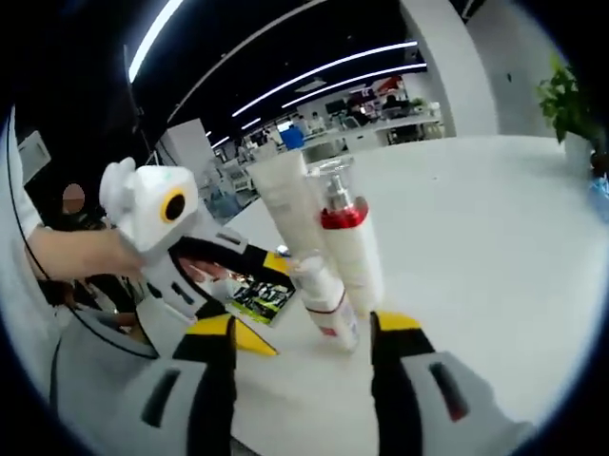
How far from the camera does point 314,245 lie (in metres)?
0.190

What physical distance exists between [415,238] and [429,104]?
5066mm

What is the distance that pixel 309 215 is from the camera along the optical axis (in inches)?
7.00

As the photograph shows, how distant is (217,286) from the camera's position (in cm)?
31.9

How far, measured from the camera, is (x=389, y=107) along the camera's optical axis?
3340 millimetres

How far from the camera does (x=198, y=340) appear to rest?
0.073 meters

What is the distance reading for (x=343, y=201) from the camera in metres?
0.155

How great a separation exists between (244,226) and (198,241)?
47.1cm

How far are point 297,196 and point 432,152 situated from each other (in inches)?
28.53

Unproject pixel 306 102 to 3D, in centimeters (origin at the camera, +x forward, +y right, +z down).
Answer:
(500.6, 11.7, -364.5)

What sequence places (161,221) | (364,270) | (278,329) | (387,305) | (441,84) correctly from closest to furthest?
(161,221) → (364,270) → (387,305) → (278,329) → (441,84)

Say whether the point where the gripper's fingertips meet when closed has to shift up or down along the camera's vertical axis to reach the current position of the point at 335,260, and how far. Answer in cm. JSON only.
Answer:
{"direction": "up", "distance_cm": 2.3}

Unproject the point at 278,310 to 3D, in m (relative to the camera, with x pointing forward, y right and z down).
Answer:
(0.259, -0.034, 0.116)

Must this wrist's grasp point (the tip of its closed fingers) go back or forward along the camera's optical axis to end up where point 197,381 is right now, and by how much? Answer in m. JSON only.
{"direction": "back", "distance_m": 0.082}

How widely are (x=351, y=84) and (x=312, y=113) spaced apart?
152.6 centimetres

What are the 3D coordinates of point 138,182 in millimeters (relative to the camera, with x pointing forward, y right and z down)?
(108, -122, -33)

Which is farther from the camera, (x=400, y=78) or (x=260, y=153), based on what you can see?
(x=400, y=78)

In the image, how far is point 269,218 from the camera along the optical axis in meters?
0.600

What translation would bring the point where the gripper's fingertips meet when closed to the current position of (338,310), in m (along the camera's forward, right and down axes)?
(0.011, 0.015, 0.007)

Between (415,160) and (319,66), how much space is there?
4.571m

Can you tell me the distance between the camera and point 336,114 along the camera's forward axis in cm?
488.7

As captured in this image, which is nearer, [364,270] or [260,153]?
[364,270]

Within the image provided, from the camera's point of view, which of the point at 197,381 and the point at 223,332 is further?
the point at 223,332

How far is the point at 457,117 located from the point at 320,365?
2.763 meters

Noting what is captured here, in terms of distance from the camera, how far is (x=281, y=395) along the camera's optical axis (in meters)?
0.147

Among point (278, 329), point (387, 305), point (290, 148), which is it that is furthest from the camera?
point (290, 148)

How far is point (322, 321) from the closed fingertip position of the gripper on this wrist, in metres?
0.027
